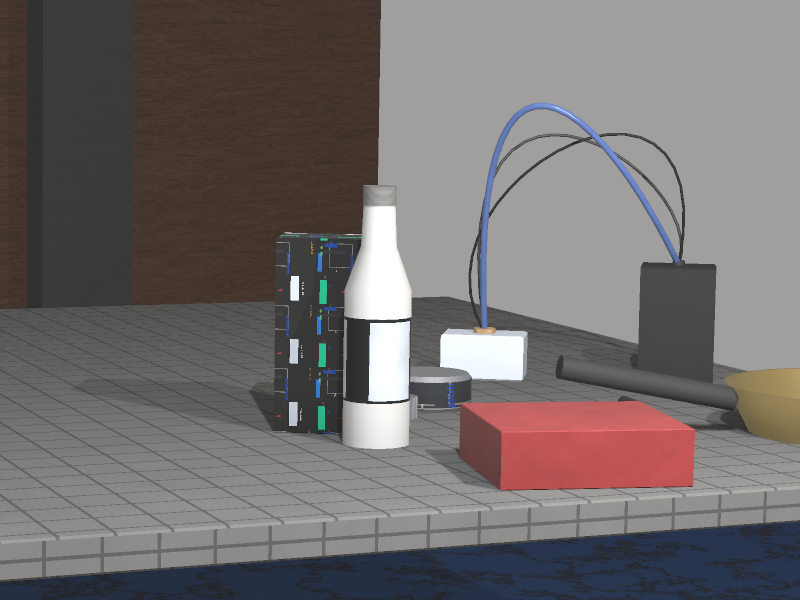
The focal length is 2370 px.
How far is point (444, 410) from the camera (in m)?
2.304
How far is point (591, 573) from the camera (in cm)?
474.8
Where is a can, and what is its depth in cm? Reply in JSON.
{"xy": [440, 388], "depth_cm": 229.9}
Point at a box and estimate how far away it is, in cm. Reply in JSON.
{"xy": [576, 445], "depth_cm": 191.4}
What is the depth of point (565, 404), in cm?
205.2
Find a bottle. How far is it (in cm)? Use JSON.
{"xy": [377, 332], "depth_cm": 208.2}
